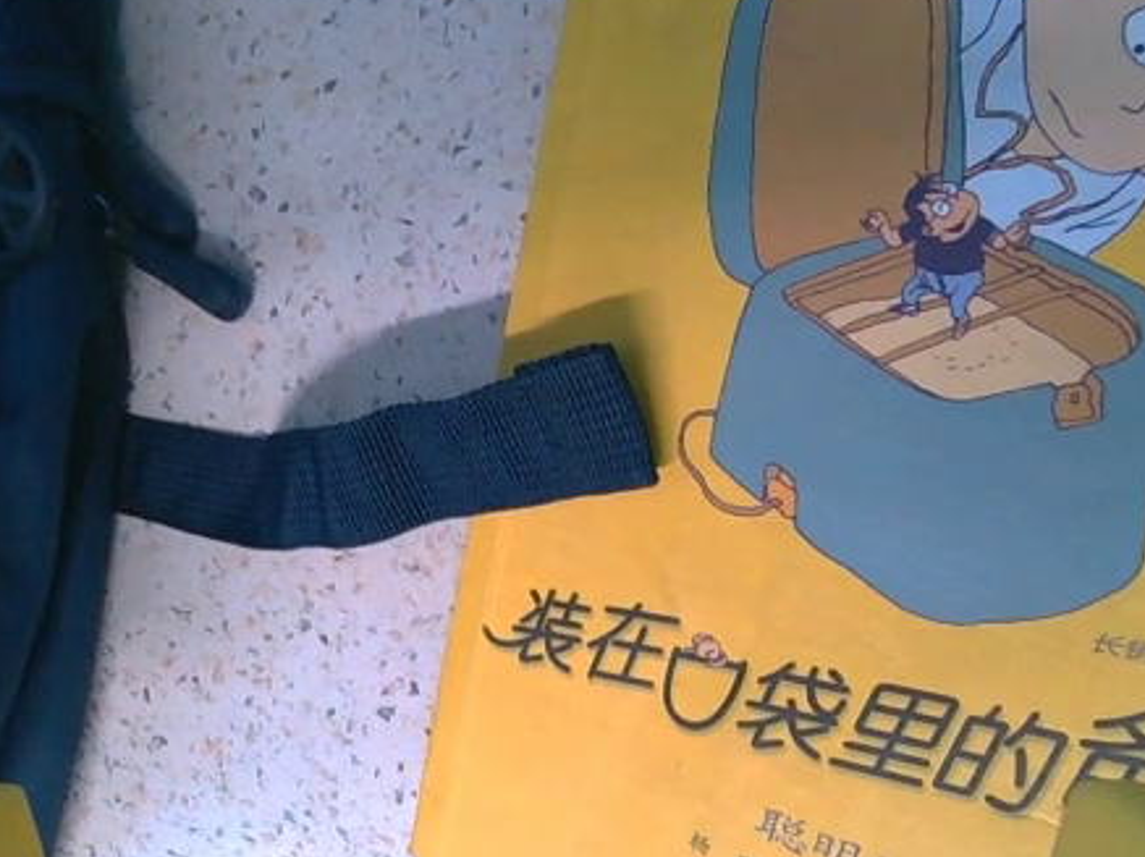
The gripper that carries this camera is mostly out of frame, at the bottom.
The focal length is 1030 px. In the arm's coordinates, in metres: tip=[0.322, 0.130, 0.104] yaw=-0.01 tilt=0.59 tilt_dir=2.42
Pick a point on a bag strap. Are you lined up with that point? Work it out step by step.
Bag strap: pixel (396, 459)
Spot straight below the gripper: (766, 629)
Error right in the picture ≈ -0.071 m
Error up in the picture ≈ 0.024 m
Picture right, in the arm's axes = (cos(yaw), sin(yaw)) = (cos(-0.01), sin(-0.01)) = (1.000, -0.010)
Picture up, in the arm's axes = (-sin(yaw), cos(yaw)) = (0.010, 1.000)
Move = error right * picture right + error up * picture up = -0.071 * (1.000, -0.010) + 0.024 * (0.010, 1.000) = (-0.071, 0.025) m
New position = tip + move = (0.322, 0.130) + (-0.071, 0.025) = (0.251, 0.155) m
Distance to move = sqrt((-0.071)^2 + 0.025^2) = 0.075 m
Lined up (within 0.02 m)? 0.075 >= 0.02, so no
